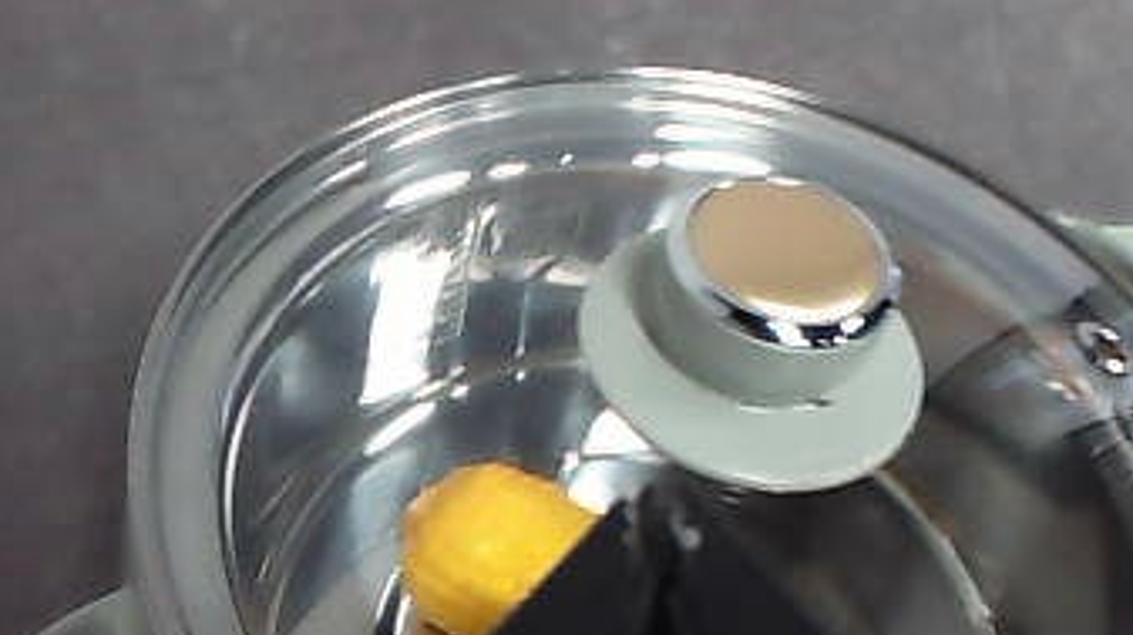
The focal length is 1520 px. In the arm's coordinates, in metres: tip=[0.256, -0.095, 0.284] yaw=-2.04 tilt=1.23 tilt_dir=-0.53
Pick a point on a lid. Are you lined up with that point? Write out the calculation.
Lid: at (717, 435)
Spot straight below the gripper: below the image
Error right in the image: about 0.029 m
Error up in the image: about 0.107 m
Image right, in the arm's axes = (cos(yaw), sin(yaw)) = (cos(-2.04), sin(-2.04)) = (-0.452, -0.892)
Image up, in the arm's axes = (-sin(yaw), cos(yaw)) = (0.892, -0.452)
Move = error right * image right + error up * image up = 0.029 * (-0.452, -0.892) + 0.107 * (0.892, -0.452) = (0.082, -0.074) m
New position = tip + move = (0.256, -0.095) + (0.082, -0.074) = (0.338, -0.169) m
Length of the move = sqrt(0.082^2 + (-0.074)^2) = 0.110 m
Lined up (within 0.02 m)? 0.110 >= 0.02, so no
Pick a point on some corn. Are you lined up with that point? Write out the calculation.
Corn: at (489, 549)
Spot straight below the gripper: below the image
Error right in the image: about -0.008 m
Error up in the image: about 0.135 m
Image right, in the arm's axes = (cos(yaw), sin(yaw)) = (cos(-2.04), sin(-2.04)) = (-0.452, -0.892)
Image up, in the arm's axes = (-sin(yaw), cos(yaw)) = (0.892, -0.452)
Move = error right * image right + error up * image up = -0.008 * (-0.452, -0.892) + 0.135 * (0.892, -0.452) = (0.124, -0.054) m
New position = tip + move = (0.256, -0.095) + (0.124, -0.054) = (0.380, -0.149) m
Length of the move = sqrt(0.124^2 + (-0.054)^2) = 0.135 m
Lined up (within 0.02 m)? 0.135 >= 0.02, so no
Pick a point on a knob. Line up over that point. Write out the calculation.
Knob: at (758, 334)
Spot straight below the gripper: below the image
Error right in the image: about 0.033 m
Error up in the image: about 0.114 m
Image right, in the arm's axes = (cos(yaw), sin(yaw)) = (cos(-2.04), sin(-2.04)) = (-0.452, -0.892)
Image up, in the arm's axes = (-sin(yaw), cos(yaw)) = (0.892, -0.452)
Move = error right * image right + error up * image up = 0.033 * (-0.452, -0.892) + 0.114 * (0.892, -0.452) = (0.087, -0.081) m
New position = tip + move = (0.256, -0.095) + (0.087, -0.081) = (0.343, -0.176) m
Length of the move = sqrt(0.087^2 + (-0.081)^2) = 0.119 m
Lined up before the move (within 0.02 m)? 0.119 >= 0.02, so no
